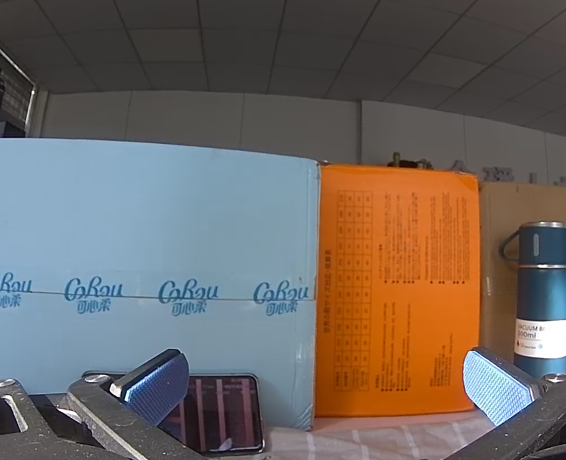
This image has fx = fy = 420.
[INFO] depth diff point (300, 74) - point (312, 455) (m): 3.40
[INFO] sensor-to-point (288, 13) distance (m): 2.75
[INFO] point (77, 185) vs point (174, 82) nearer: point (77, 185)
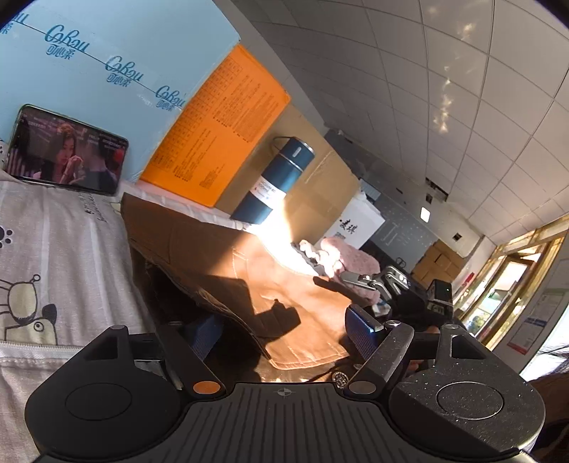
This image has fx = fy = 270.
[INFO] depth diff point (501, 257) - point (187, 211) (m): 3.05
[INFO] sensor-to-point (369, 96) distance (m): 3.37
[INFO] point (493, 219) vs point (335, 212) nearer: point (335, 212)
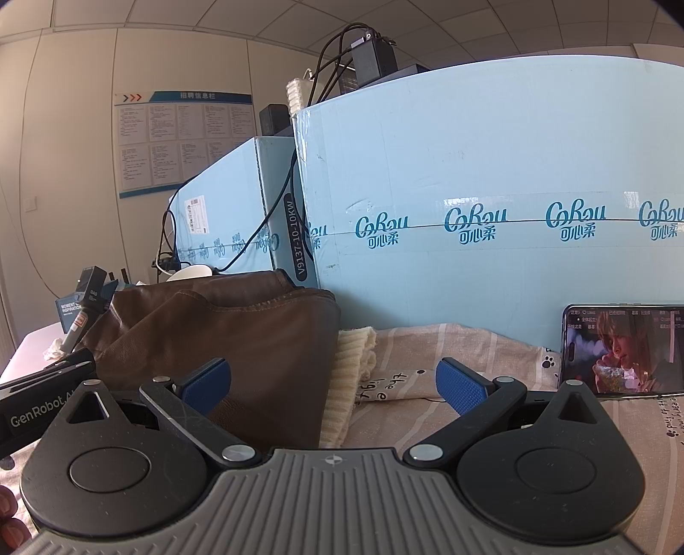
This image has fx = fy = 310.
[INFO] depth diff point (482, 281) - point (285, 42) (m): -2.22
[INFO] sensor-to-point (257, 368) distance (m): 0.19
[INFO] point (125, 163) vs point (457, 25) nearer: point (125, 163)
